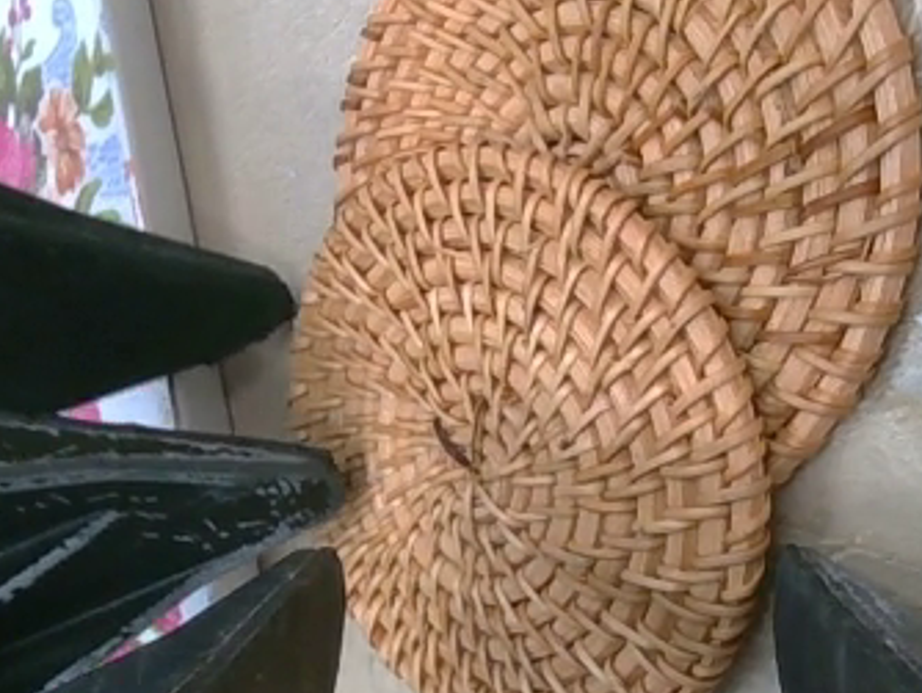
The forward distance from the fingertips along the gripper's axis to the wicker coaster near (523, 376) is 0.029 metres.
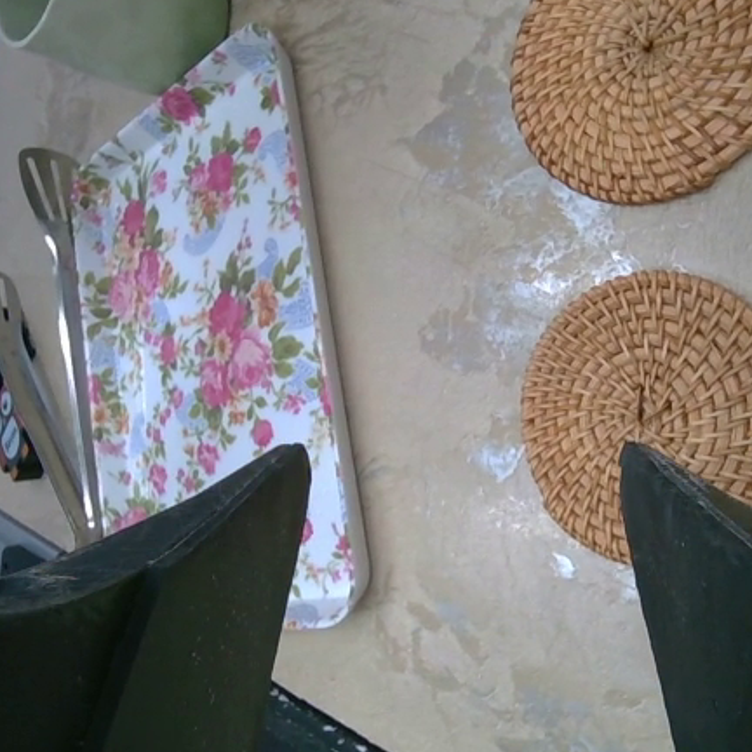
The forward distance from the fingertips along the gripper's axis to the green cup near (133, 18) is 0.273 metres.
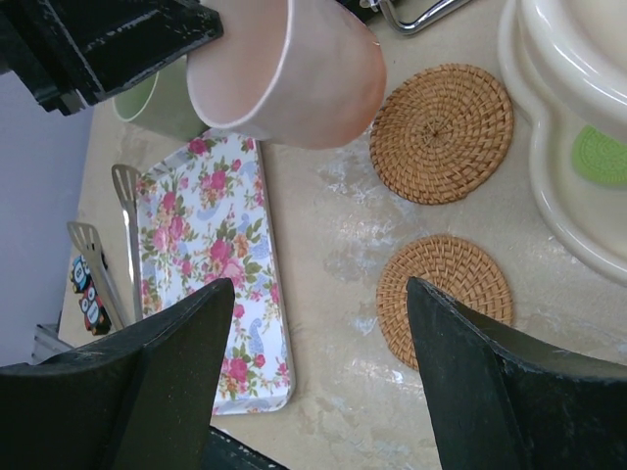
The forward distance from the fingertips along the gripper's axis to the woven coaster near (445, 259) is 0.083 metres.
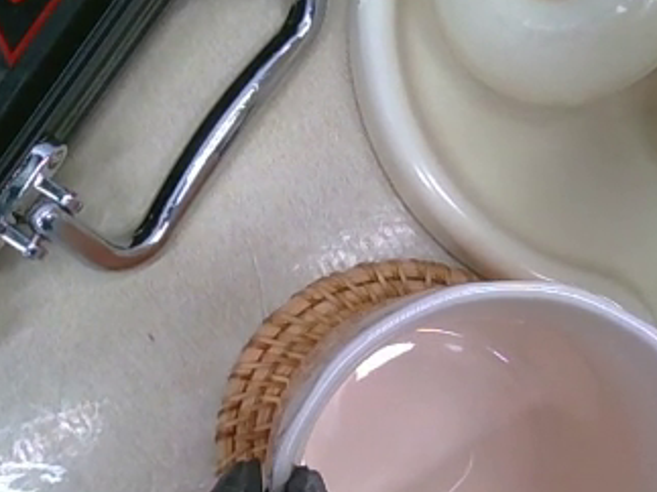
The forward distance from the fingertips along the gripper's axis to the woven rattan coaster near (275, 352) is 0.070 metres.
